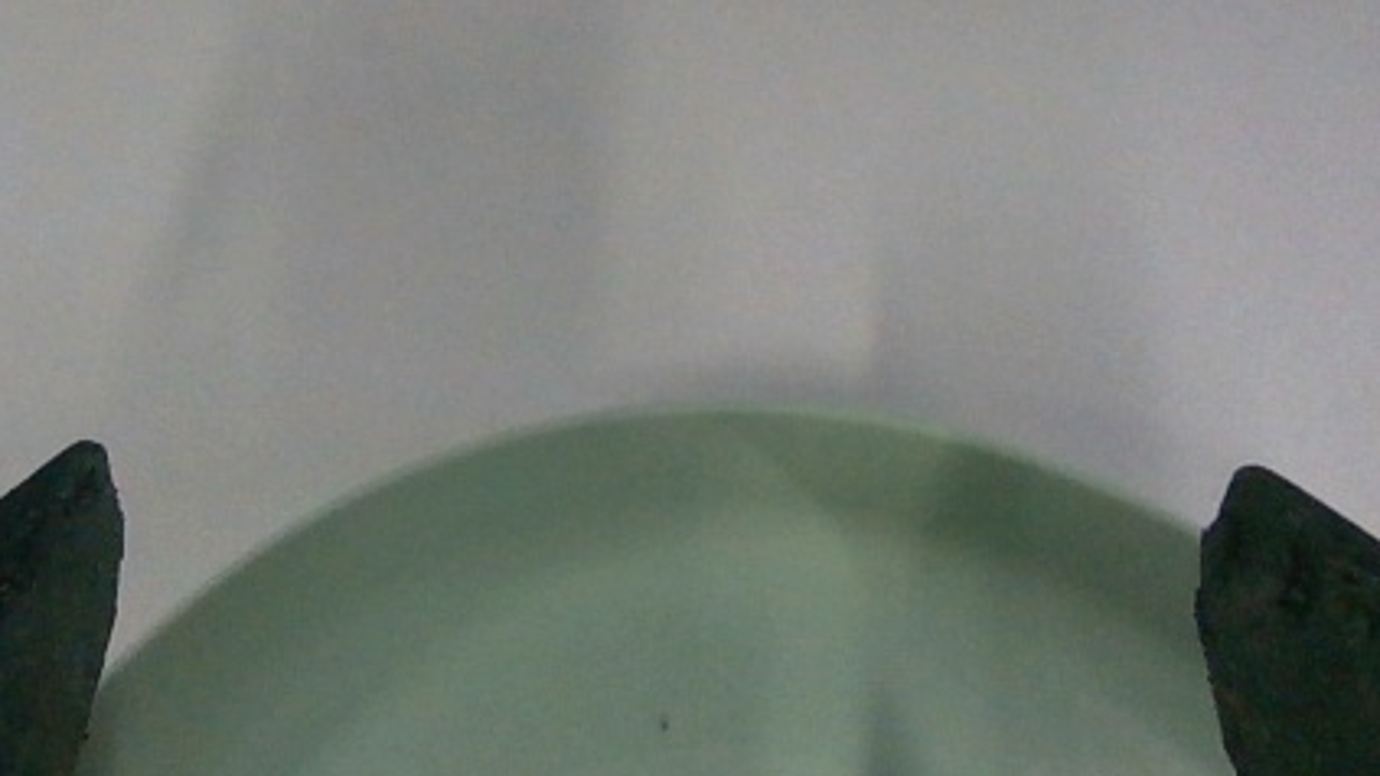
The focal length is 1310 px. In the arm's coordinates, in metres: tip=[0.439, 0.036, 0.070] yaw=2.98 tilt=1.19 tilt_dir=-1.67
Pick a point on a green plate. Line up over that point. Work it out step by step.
Green plate: pixel (683, 689)
Where the gripper would land: (704, 755)
Offset right in the picture ≈ -0.002 m
Offset up in the picture ≈ 0.008 m
Picture right, in the arm's axes = (cos(yaw), sin(yaw)) = (cos(2.98), sin(2.98)) = (-0.987, 0.161)
Picture up, in the arm's axes = (-sin(yaw), cos(yaw)) = (-0.161, -0.987)
Move = offset right * picture right + offset up * picture up = -0.002 * (-0.987, 0.161) + 0.008 * (-0.161, -0.987) = (0.001, -0.008) m
Goal = tip + move = (0.439, 0.036) + (0.001, -0.008) = (0.440, 0.028) m
Length of the move = sqrt(0.001^2 + (-0.008)^2) = 0.008 m
Lined up already (within 0.02 m)? 0.008 < 0.02, so yes
